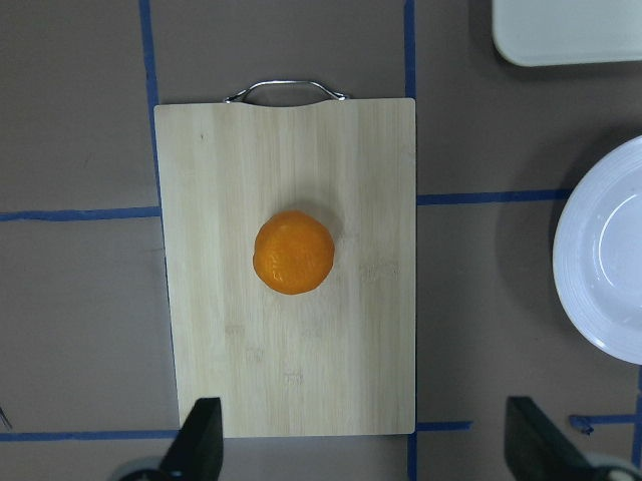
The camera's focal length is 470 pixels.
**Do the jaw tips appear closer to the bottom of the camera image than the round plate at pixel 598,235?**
Yes.

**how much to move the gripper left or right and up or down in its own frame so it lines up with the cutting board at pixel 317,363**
The sideways and vertical offset from the gripper's axis to the cutting board at pixel 317,363 is 2.1 cm to the left and 10.0 cm down.

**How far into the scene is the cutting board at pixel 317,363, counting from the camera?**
Depth: 47.1 cm.

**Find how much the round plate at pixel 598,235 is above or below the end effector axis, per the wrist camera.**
3.2 cm up.

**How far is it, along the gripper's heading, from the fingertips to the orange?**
The orange is 22.6 cm ahead.

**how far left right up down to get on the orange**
Move 3.9 cm to the left and 1.8 cm up.

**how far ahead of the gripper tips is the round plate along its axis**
That'd be 28.8 cm.

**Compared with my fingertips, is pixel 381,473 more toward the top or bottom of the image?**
Pixel 381,473 is nearer the bottom of the image than the fingertips.

